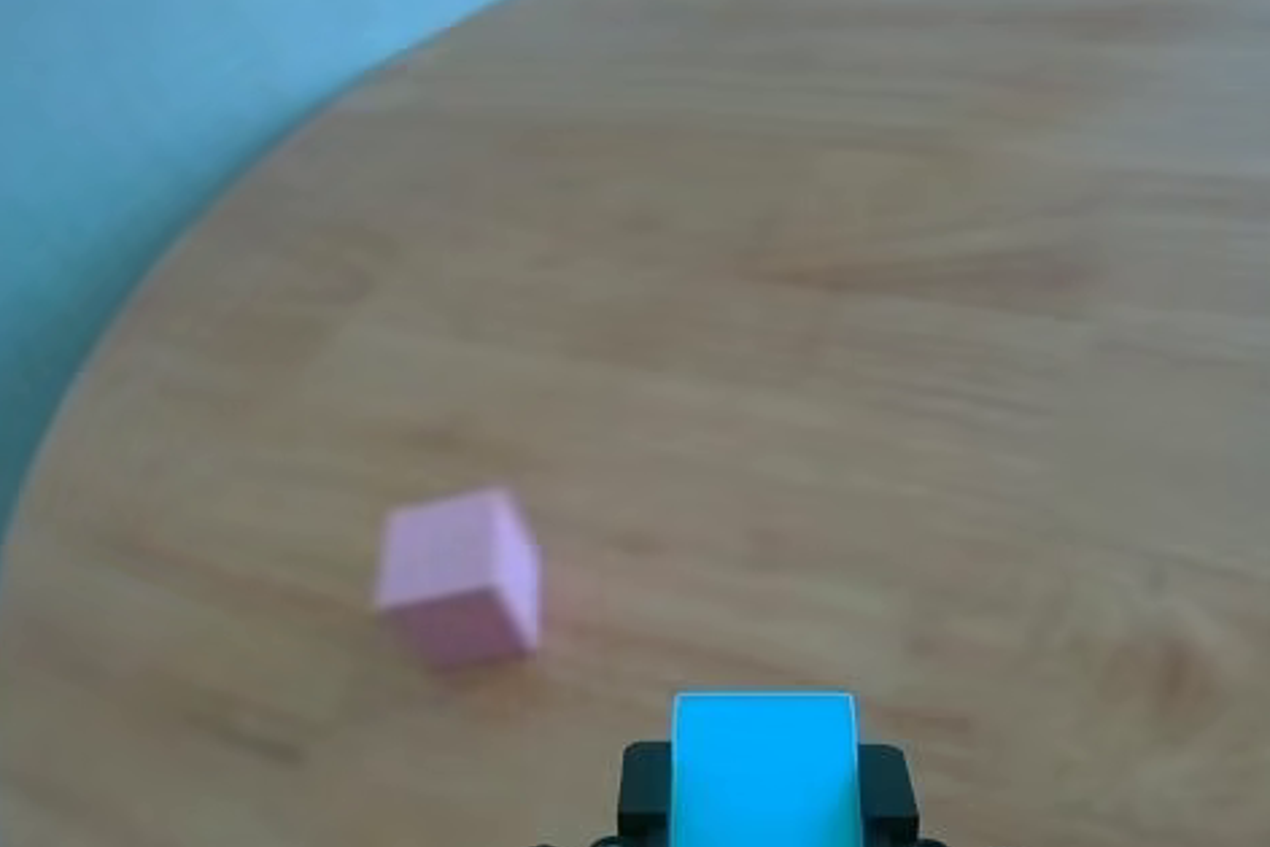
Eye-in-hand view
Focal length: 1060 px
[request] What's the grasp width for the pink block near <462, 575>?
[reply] The estimated width of the pink block near <462, 575> is 1.7 inches.
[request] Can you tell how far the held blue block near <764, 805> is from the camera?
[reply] The range from the camera to the held blue block near <764, 805> is 6.4 inches.
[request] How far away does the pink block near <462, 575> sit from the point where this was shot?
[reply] Seen from the camera, the pink block near <462, 575> lies at a depth of 9.8 inches.
